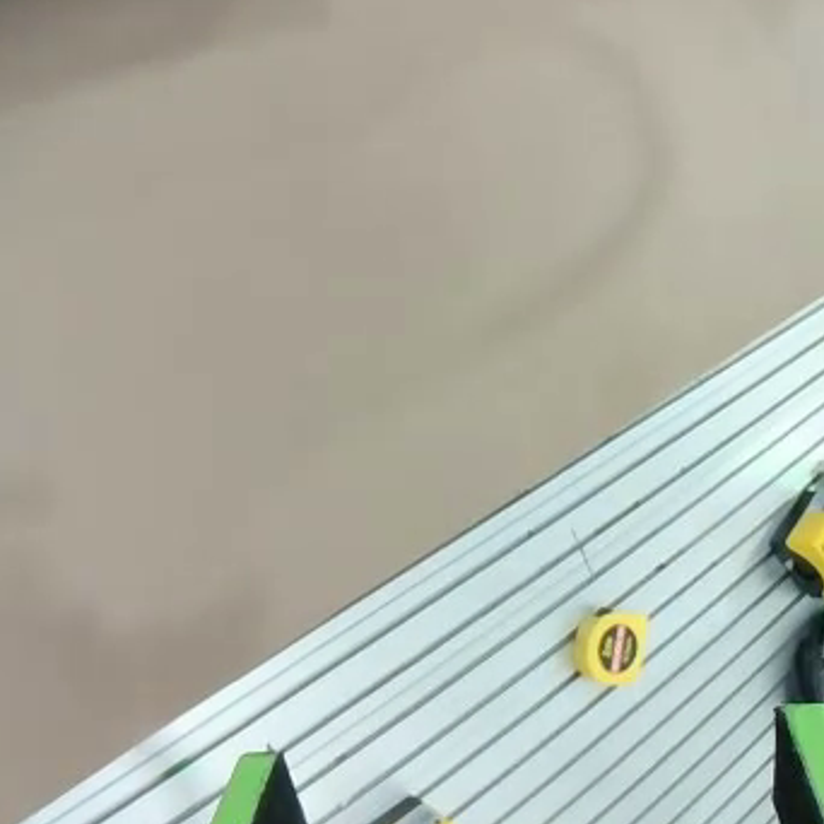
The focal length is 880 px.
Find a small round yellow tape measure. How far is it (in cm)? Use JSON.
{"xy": [608, 639], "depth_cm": 69.0}
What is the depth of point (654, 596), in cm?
73.8
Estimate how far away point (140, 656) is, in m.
0.39
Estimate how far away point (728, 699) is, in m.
0.79
